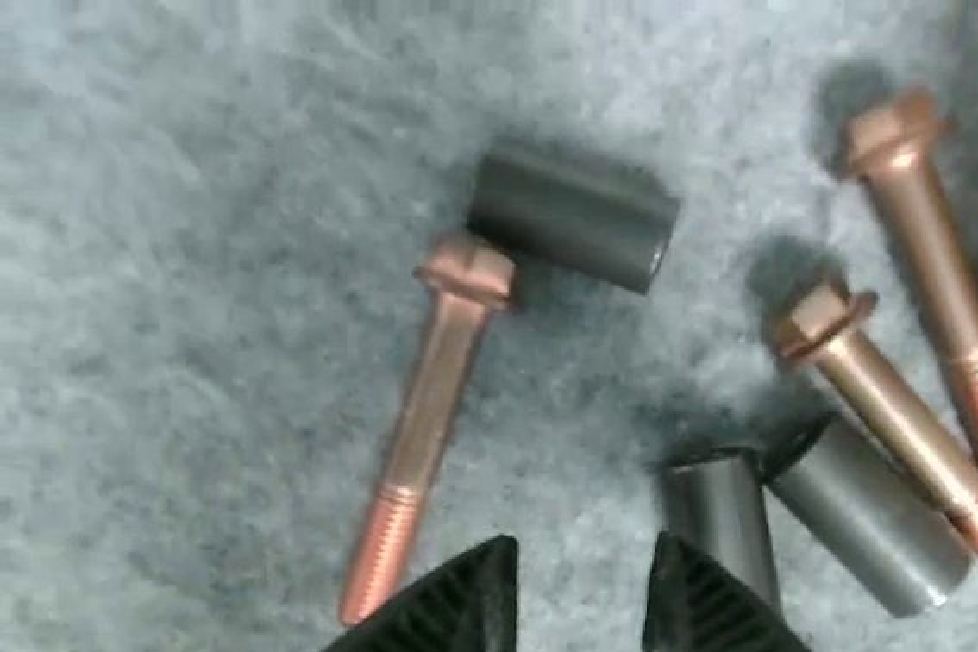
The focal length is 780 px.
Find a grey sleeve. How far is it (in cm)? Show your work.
Pixel: (871, 520)
Edges: (800, 447), (948, 595)
Size in pixels = sqrt((948 - 800)^2 + (595 - 447)^2) = 209 px
Real size: about 3.4 cm
Depth = focal length * real size / size in pixels = 780 * 3.4 / 209 = 12.7 cm
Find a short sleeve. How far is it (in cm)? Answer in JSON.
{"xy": [723, 520], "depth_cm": 13.2}
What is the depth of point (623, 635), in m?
0.146
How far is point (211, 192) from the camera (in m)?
0.148
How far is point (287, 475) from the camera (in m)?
0.150
